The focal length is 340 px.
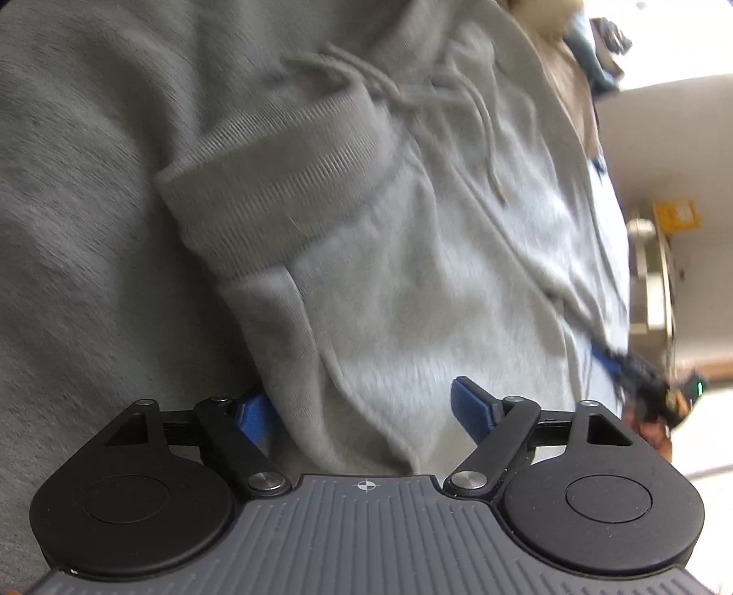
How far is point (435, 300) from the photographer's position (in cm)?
19.2

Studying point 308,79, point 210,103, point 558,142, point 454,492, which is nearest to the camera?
point 454,492

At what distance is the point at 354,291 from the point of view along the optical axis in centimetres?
14.4

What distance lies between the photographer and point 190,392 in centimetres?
11.5

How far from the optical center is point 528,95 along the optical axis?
1.016 ft

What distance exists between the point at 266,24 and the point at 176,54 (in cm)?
5.4

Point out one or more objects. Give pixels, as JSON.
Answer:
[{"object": "yellow label", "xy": [677, 214]}, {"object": "ribbed waistband", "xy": [284, 183]}]

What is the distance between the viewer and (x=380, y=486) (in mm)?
62

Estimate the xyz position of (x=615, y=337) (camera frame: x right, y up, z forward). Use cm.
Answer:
(56.0, -8.0, 64.4)

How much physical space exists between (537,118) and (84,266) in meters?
0.426

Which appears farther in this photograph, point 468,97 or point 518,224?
point 518,224

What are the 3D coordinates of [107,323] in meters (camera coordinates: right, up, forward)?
(-0.090, -0.007, 0.094)

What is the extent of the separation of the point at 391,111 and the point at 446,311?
122mm

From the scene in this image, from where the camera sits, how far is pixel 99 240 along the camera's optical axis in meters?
0.092

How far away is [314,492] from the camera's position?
0.195ft

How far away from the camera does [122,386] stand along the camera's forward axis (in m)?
0.096

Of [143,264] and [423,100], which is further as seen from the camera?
[423,100]

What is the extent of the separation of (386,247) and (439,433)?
0.106 m
